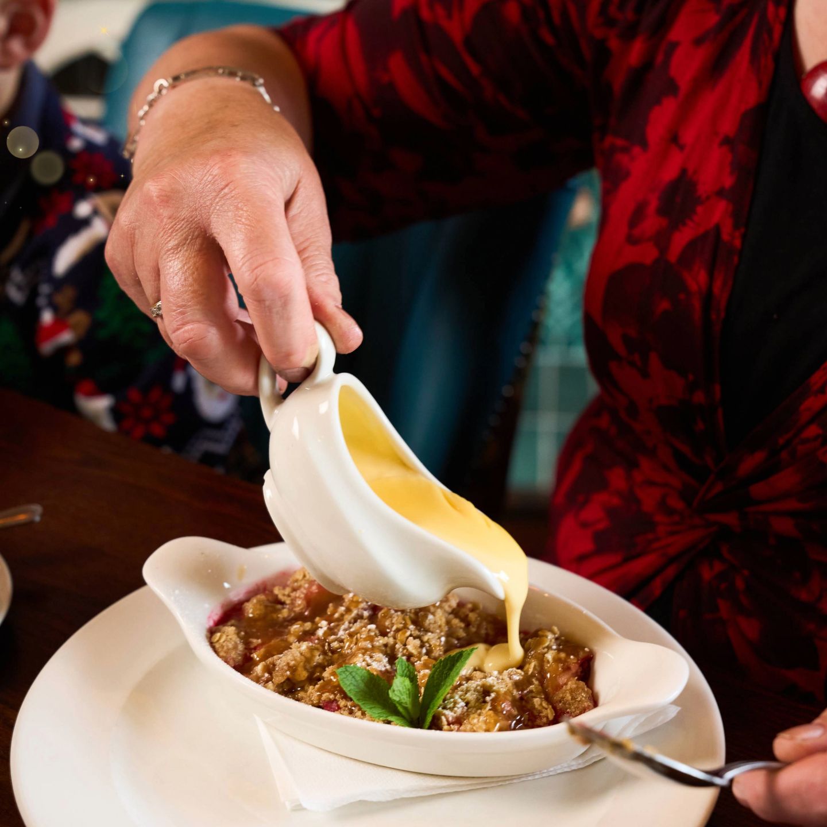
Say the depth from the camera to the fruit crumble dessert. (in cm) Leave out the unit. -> 52.3
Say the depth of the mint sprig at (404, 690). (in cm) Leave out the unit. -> 48.0
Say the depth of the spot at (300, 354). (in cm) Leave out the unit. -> 50.2
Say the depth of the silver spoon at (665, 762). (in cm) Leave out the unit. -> 42.0
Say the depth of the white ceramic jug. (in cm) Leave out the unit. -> 49.0
